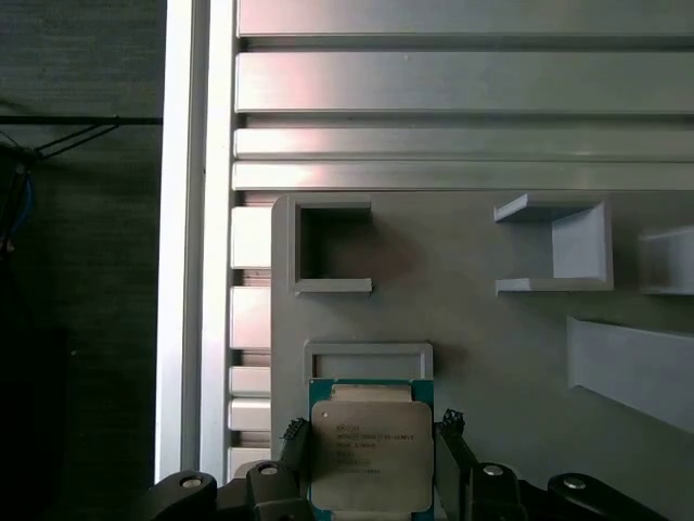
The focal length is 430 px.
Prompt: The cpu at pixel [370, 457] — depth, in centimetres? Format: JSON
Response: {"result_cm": 15.2}

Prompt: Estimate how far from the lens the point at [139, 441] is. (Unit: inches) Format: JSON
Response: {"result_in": 41.3}

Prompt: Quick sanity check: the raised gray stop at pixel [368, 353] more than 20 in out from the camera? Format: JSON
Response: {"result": false}

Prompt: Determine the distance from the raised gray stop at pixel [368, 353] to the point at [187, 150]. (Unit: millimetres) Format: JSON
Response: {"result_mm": 135}

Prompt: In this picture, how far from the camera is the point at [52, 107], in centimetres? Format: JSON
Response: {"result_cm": 111.1}

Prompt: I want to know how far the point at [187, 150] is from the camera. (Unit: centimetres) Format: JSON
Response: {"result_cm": 21.7}

